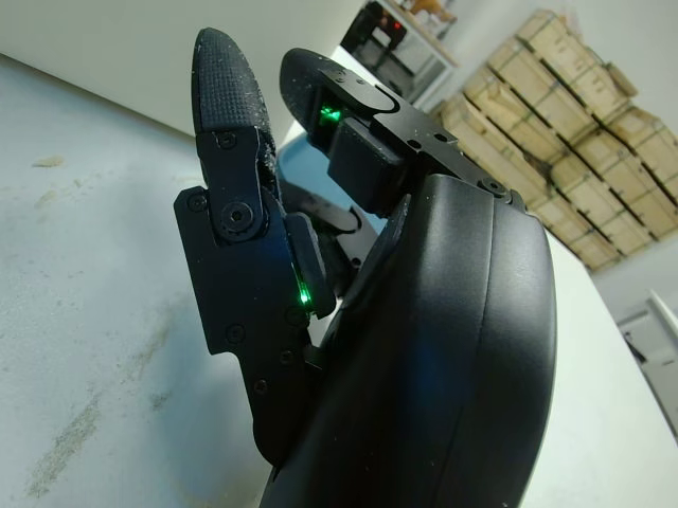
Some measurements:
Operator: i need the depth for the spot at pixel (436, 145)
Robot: 3.8 inches.
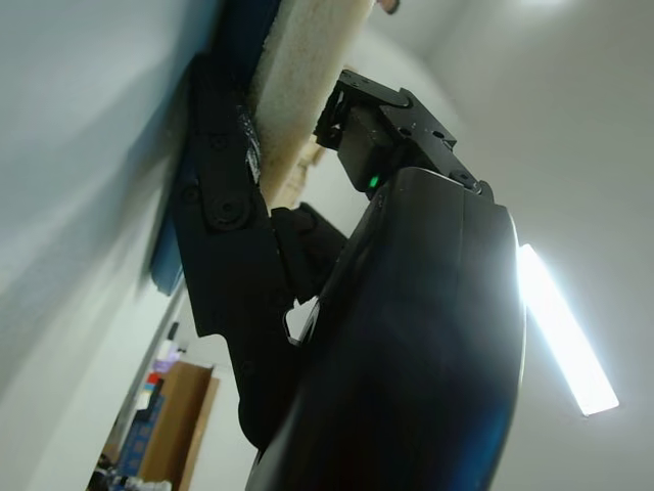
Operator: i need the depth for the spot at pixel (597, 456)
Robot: 62.7 inches.
